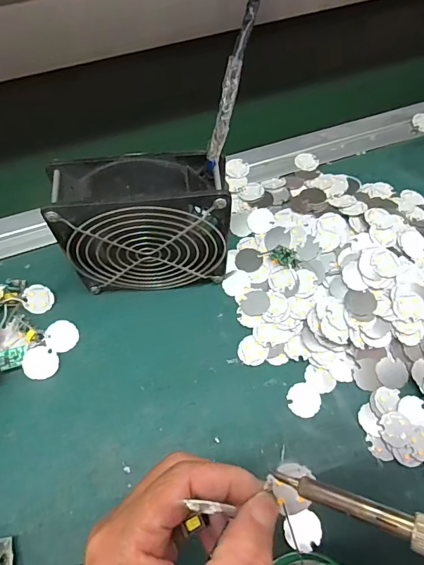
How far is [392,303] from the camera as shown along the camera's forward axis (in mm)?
323

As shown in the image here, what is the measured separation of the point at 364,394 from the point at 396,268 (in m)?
0.10

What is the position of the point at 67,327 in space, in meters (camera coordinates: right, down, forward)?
(-0.120, 0.038, 0.336)

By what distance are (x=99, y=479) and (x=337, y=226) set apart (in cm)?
27.6

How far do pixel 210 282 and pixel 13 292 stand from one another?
0.17 m

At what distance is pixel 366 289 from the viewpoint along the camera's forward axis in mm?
327

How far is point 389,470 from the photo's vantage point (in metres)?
0.29

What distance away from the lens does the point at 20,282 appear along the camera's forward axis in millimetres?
350

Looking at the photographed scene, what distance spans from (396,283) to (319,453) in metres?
0.15

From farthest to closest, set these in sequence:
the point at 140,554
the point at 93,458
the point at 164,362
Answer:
the point at 164,362
the point at 93,458
the point at 140,554

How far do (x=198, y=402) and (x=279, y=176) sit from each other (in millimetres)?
236

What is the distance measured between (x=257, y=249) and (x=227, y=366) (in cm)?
11.4

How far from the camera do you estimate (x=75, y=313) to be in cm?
34.5

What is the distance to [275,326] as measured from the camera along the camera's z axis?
33.1 cm

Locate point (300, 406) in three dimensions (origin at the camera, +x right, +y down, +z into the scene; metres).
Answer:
(0.068, 0.095, 0.310)

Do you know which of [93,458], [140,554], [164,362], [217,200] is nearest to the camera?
[140,554]

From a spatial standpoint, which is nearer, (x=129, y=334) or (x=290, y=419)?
(x=290, y=419)

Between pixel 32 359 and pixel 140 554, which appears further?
pixel 32 359

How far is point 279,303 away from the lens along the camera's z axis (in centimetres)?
33.9

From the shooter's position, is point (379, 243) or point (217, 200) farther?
point (379, 243)

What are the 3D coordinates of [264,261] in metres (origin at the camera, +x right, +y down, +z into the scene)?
(0.047, -0.019, 0.362)

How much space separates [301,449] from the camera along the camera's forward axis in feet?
0.98

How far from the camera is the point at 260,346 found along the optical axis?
1.072 feet
